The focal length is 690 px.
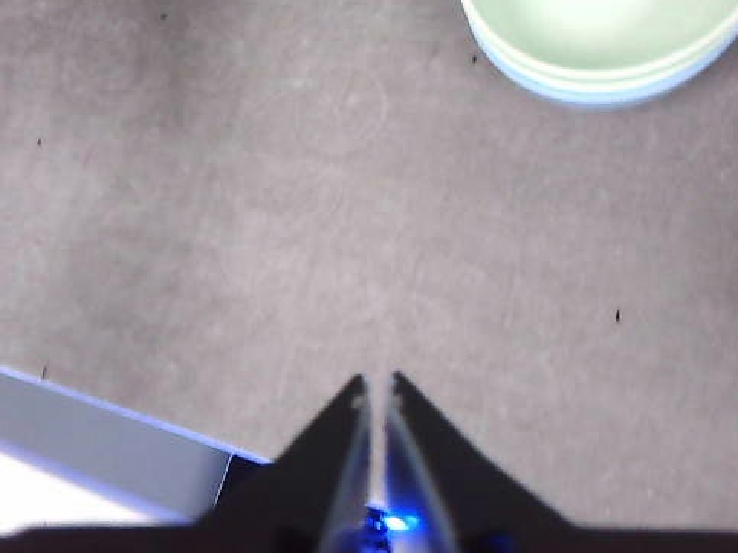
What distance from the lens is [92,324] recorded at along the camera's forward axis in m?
0.441

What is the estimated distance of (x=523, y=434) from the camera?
354 millimetres

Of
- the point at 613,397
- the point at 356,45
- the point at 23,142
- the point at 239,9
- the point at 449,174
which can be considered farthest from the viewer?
the point at 23,142

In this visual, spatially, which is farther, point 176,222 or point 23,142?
point 23,142

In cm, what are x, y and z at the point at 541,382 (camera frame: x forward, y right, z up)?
(35.4, 8.9, -5.5)

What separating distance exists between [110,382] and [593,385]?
0.933ft

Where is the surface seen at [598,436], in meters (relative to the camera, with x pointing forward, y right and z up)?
(0.343, 0.113, -0.079)

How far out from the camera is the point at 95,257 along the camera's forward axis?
0.448 meters

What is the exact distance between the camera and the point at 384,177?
1.301 feet

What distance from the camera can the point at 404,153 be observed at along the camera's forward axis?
15.56 inches

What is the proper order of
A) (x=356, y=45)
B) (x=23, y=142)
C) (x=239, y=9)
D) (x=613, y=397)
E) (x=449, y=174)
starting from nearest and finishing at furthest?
(x=613, y=397) → (x=449, y=174) → (x=356, y=45) → (x=239, y=9) → (x=23, y=142)

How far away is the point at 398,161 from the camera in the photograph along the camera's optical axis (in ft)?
1.299

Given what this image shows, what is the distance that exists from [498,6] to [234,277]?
8.39 inches

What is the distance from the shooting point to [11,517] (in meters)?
0.439

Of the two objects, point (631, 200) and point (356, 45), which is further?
point (356, 45)

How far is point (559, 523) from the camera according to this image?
7.9 cm

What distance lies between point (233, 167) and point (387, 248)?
11.4cm

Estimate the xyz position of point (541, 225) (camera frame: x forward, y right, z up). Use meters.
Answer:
(0.366, 0.092, 0.027)

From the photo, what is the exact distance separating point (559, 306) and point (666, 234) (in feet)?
0.209

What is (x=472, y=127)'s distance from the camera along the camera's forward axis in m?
0.386

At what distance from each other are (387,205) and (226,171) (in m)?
0.107

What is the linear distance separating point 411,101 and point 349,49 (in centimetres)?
5.4

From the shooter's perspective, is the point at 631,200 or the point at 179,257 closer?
the point at 631,200
